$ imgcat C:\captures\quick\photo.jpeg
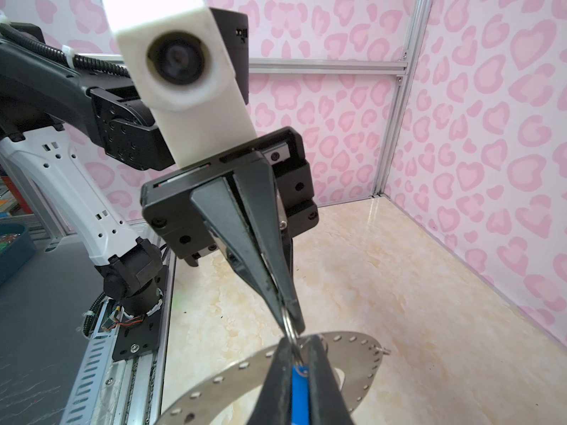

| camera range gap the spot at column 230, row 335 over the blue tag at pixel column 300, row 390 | 38.2 centimeters |
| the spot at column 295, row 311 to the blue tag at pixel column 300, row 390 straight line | 2.6 centimeters |
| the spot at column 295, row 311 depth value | 9.7 centimeters |
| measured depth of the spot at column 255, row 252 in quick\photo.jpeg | 11.0 centimeters |
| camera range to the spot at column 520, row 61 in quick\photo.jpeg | 45.9 centimeters |
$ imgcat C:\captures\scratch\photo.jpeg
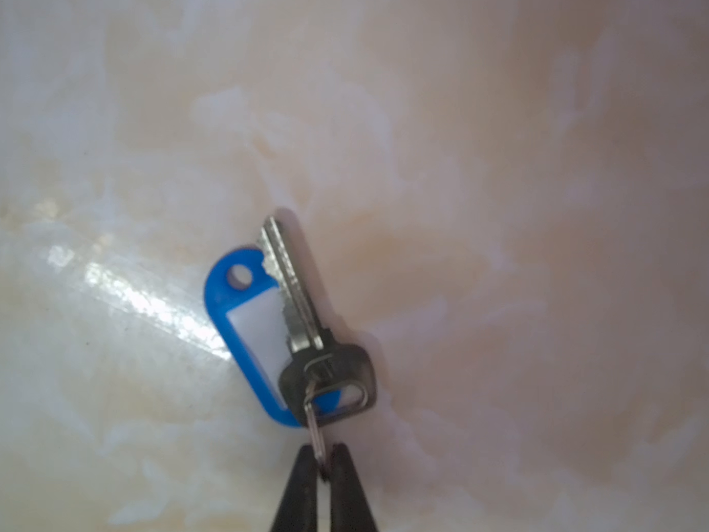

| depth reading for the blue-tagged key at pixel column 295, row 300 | 8.3 centimeters |
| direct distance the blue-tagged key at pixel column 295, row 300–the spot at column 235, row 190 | 2.9 centimeters |
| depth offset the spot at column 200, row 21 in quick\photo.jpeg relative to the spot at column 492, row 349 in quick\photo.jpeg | -33.5 centimeters |
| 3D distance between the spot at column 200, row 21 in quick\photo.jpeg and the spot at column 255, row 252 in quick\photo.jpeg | 8.6 centimeters |
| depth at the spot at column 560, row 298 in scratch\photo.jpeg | 9.3 centimeters |
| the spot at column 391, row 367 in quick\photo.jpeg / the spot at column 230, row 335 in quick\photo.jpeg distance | 29.6 centimeters |
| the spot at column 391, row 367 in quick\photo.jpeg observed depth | 40.5 centimeters |
